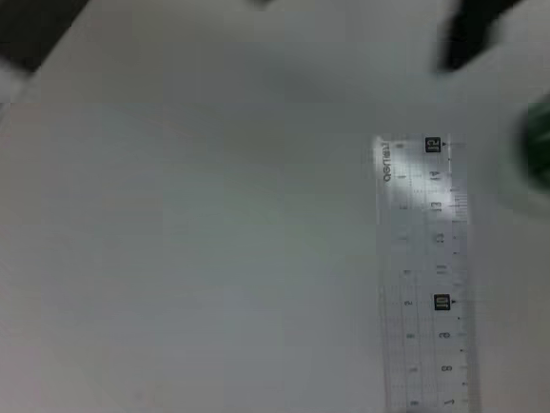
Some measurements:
Operator: What distance separates the spot at <545, 267> from the camera?
Robot: 31.6 cm.
Operator: What distance separates the spot at <52, 303> from the camera?
Robot: 26.7 cm.
Operator: What distance separates the spot at <470, 267> from the camera?
Robot: 30.7 cm.
